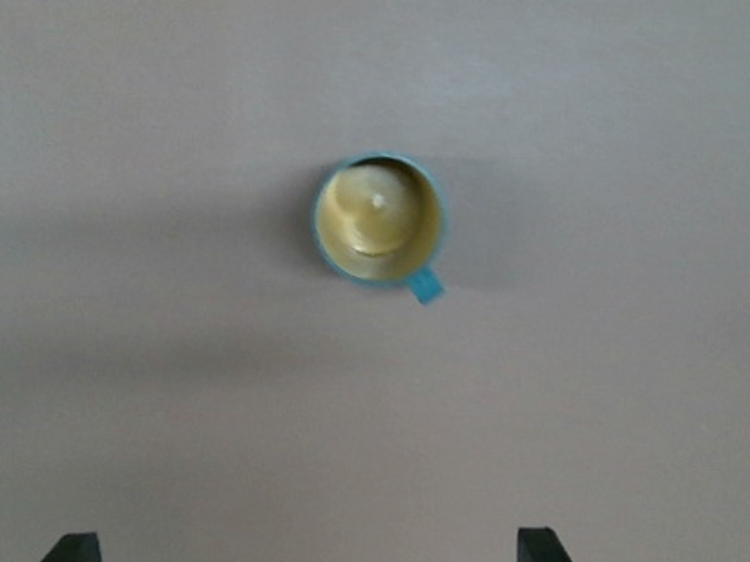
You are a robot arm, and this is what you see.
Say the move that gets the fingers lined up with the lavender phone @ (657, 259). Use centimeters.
not in frame
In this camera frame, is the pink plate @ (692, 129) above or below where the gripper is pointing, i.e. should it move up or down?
not visible
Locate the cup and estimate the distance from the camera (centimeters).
(382, 218), 53.0 centimeters
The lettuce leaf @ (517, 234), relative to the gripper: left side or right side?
not in this picture
